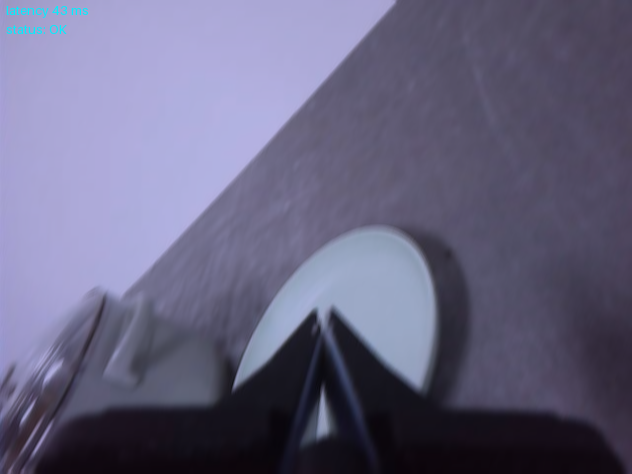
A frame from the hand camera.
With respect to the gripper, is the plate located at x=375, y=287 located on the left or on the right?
Right.
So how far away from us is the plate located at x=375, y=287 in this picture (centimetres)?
33.0 centimetres.
